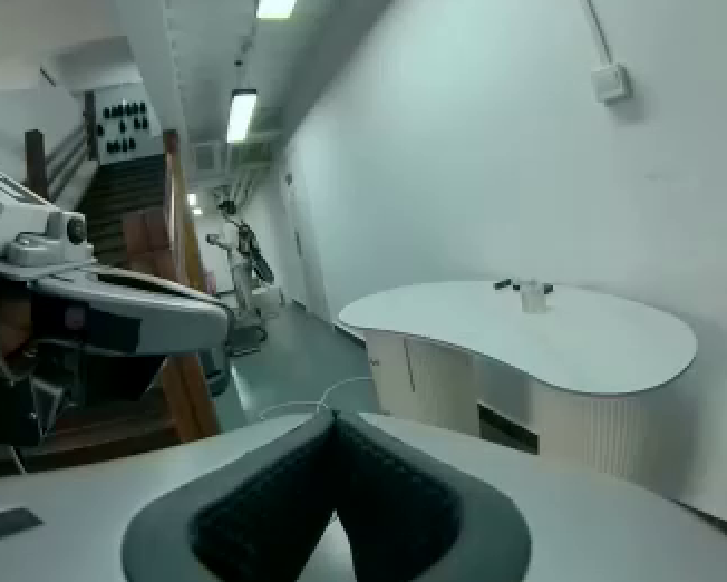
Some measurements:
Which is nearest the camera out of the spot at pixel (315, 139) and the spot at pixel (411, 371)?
The spot at pixel (411, 371).

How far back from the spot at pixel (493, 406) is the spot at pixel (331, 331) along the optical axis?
2.07 m.

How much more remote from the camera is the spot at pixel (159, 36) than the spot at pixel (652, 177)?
0.63 m.

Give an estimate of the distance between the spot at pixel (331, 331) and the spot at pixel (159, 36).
3.04 m.

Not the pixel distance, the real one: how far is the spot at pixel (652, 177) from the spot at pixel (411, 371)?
0.93 m.

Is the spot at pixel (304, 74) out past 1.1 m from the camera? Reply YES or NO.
YES.

